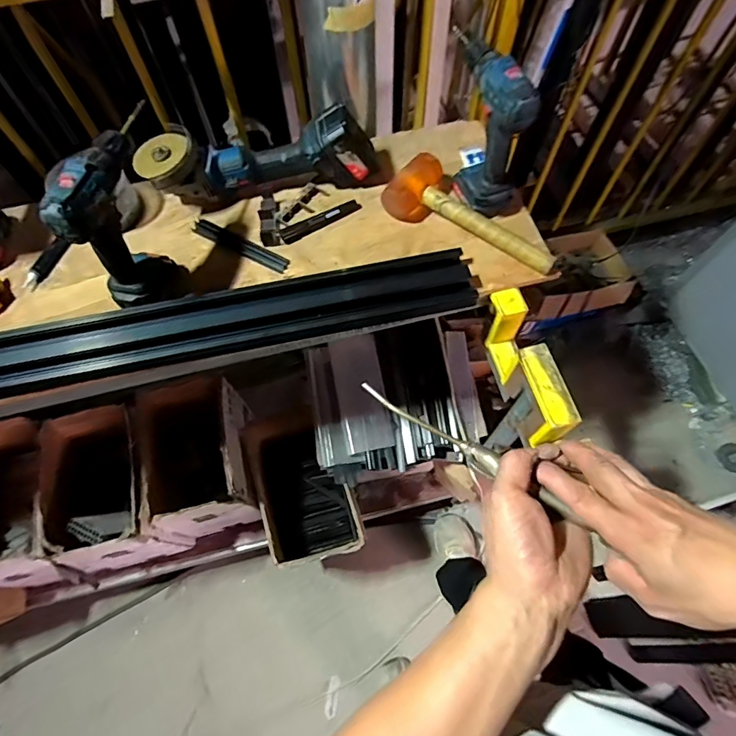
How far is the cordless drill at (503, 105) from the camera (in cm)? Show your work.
Opposite edges: (489, 46), (489, 217)
True size ≈ 25.4 cm
Size in the image = 217 - 46 = 171 px
Focal length ≈ 460 px
Depth = focal length * true size / size in the image = 460 * 25.4 / 171 = 68.3 cm
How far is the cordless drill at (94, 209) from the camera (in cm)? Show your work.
Opposite edges: (141, 100), (141, 305)
True size ≈ 28.1 cm
Size in the image = 305 - 100 = 205 px
Depth = focal length * true size / size in the image = 460 * 28.1 / 205 = 63.1 cm
